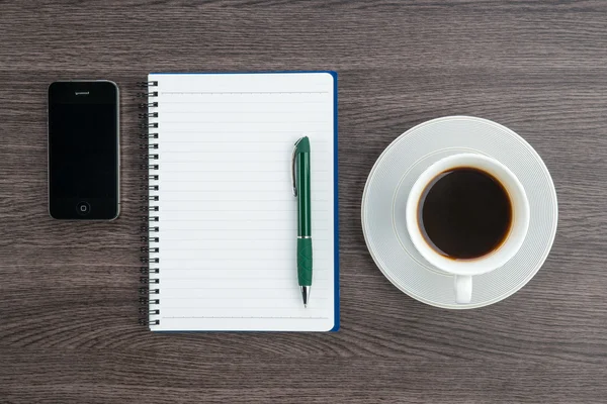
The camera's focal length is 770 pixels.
| the green pen at pixel (301, 215)–the smartphone at pixel (84, 150) distance | 7.5 inches. |
| straight-line distance the white coffee cup at pixel (490, 258) to the spiral notebook at pixel (239, 201) | 8.2 inches. |
| the white saucer at pixel (401, 183) z-depth | 24.4 inches. |
| the smartphone at pixel (84, 150) depth value | 25.5 inches. |
